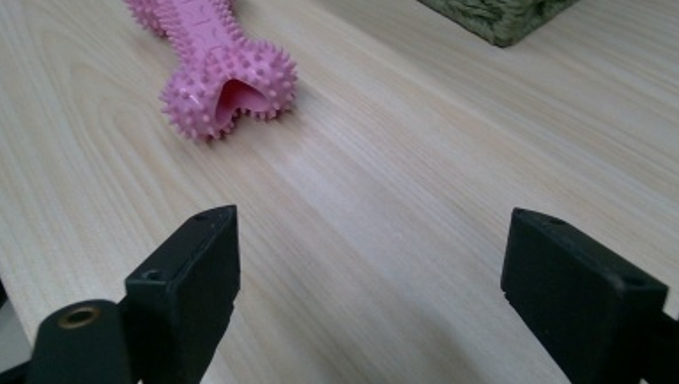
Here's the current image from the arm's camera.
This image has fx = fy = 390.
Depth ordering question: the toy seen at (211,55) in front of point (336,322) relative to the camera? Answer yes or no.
no
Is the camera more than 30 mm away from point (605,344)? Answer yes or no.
yes
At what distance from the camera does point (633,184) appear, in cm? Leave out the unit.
15.4
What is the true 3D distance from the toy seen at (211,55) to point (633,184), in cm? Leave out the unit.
18.0
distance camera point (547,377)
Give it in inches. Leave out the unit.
4.6
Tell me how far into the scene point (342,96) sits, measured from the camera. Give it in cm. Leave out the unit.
18.7
